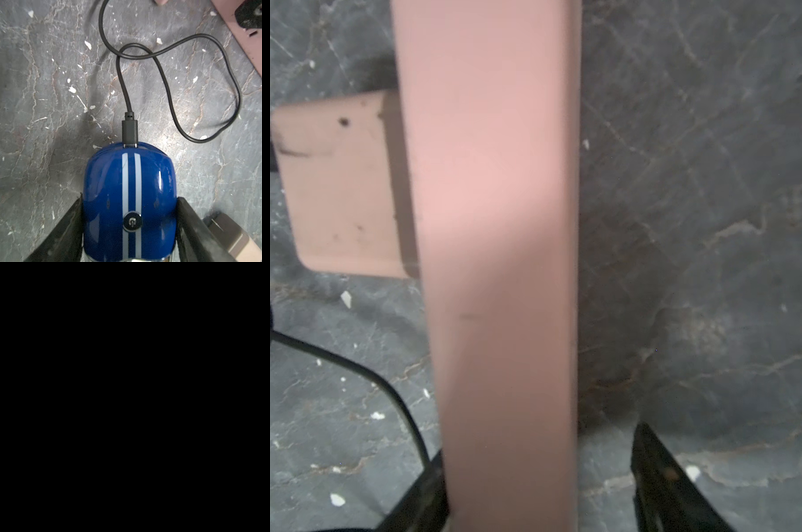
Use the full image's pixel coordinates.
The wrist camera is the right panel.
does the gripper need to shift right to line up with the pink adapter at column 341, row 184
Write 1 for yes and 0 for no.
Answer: 0
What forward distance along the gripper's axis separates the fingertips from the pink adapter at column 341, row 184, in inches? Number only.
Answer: 0.5
